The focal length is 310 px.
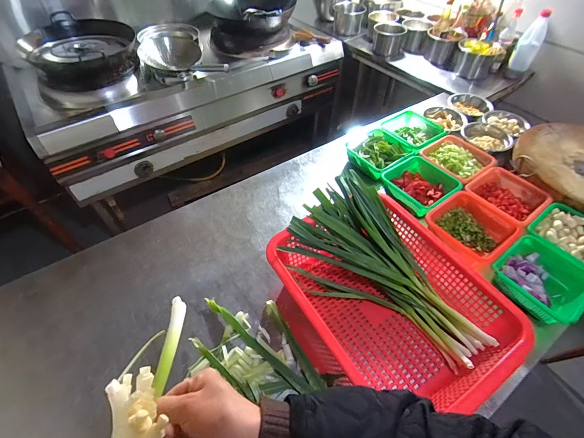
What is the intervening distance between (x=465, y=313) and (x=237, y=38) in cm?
159.5

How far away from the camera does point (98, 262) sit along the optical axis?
0.735 meters

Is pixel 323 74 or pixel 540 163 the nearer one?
pixel 540 163

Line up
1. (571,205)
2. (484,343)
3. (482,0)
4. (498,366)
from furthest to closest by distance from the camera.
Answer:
(482,0), (571,205), (484,343), (498,366)

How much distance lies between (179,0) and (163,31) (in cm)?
21.2

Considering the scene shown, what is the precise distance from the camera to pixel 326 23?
5.768ft

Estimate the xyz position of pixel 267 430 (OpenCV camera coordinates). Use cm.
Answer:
(-2.1, 18.2, 26.8)

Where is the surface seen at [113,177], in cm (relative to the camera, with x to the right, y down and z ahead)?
(-78.1, -18.2, 136.6)

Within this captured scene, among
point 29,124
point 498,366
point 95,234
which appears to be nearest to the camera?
point 498,366

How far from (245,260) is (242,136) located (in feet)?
3.498

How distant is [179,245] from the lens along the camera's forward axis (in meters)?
0.789

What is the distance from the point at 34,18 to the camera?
154.9 cm

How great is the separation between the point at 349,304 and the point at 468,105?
93.1cm

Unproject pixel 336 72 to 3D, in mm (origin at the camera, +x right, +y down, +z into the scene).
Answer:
(248, -815, 1730)

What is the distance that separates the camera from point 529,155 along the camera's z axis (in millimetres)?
898

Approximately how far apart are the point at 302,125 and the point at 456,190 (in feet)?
4.034

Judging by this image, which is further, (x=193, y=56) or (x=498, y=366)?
(x=193, y=56)

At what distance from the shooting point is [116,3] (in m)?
1.714

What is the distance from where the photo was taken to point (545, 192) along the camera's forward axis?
0.828 m

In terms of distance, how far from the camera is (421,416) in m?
0.298

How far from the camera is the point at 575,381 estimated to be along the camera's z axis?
4.096 feet

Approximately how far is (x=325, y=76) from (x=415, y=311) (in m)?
1.429

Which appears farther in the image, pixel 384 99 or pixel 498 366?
pixel 384 99
